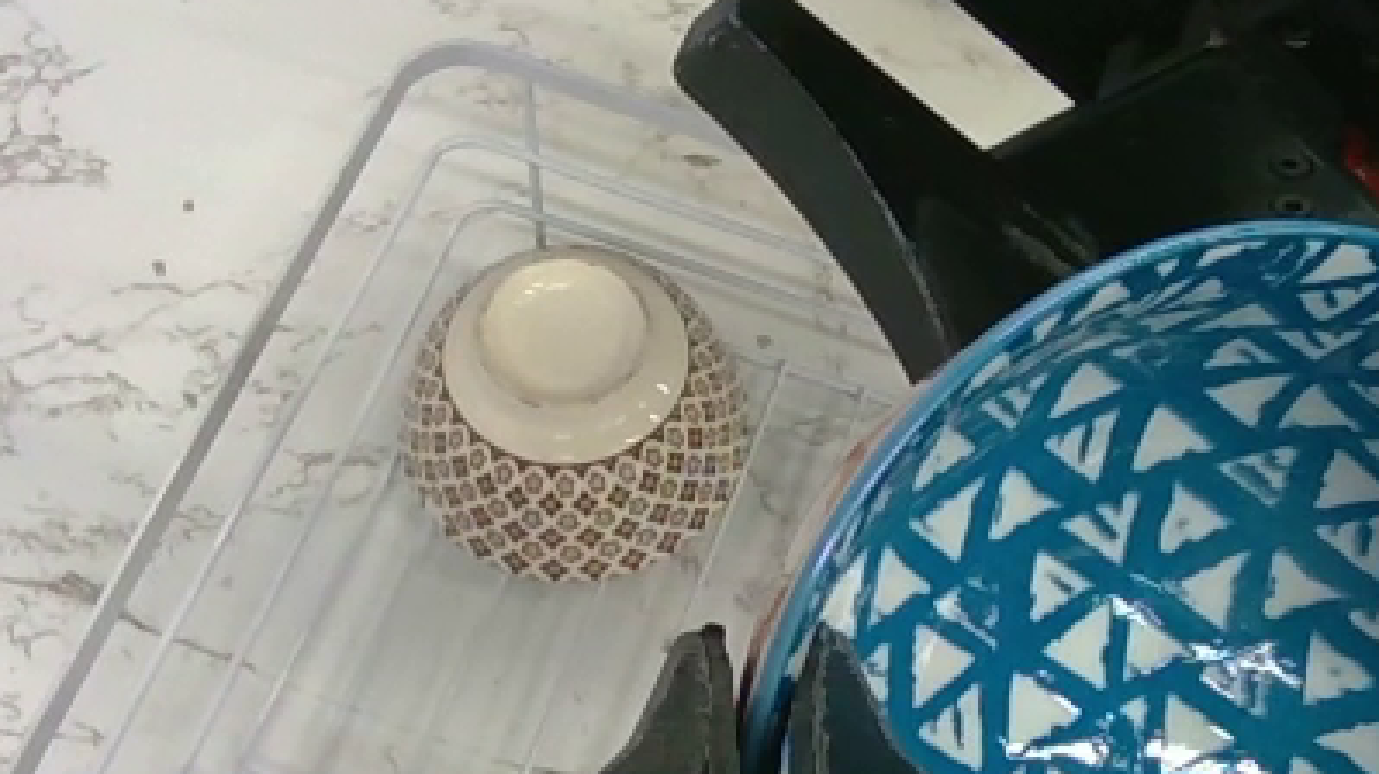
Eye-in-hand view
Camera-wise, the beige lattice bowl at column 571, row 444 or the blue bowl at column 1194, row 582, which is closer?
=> The blue bowl, by the look of it.
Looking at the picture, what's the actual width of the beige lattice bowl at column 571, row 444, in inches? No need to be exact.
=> Just about 4 in.
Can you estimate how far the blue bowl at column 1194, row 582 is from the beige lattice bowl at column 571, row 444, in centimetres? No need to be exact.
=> Approximately 25 cm.
